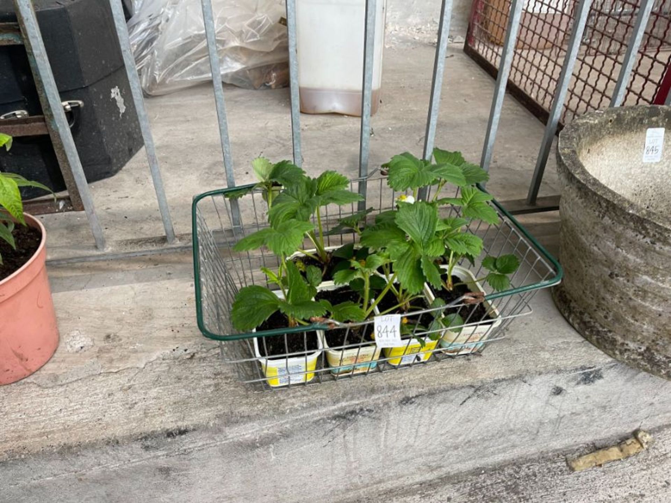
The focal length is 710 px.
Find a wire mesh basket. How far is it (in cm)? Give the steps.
Position in the image: (347, 338)
Edges: (197, 292), (554, 284)
Span in pixels = √((554 - 197)² + (292 - 284)²) = 357 px
Actual span ≈ 46.7 cm
Depth = focal length · actual span / span in pixels = 710 · 46.7 / 357 = 92.9 cm
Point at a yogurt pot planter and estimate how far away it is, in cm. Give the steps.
Position in the image: (288, 363)
Edges: (258, 362), (316, 361)
Span in pixels = √((316 - 258)² + (362 - 361)²) = 58 px
Actual span ≈ 7.1 cm
Depth = focal length · actual span / span in pixels = 710 · 7.1 / 58 = 86.9 cm
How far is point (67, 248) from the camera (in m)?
1.10
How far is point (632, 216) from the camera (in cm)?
83.7
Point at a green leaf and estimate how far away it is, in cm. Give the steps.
Position in the image: (276, 238)
Edges: (233, 247), (311, 229)
Span in pixels = √((311 - 233)² + (247 - 229)²) = 80 px
Actual span ≈ 9.0 cm
Depth = focal length · actual span / span in pixels = 710 · 9.0 / 80 = 79.9 cm
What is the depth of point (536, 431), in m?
1.02
